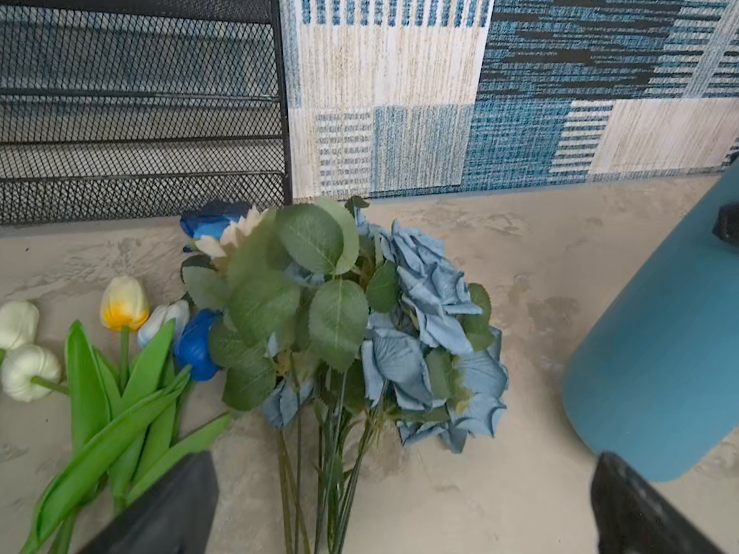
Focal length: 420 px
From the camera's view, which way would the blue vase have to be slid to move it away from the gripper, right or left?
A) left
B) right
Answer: B
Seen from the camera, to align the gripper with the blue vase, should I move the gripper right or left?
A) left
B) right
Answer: B
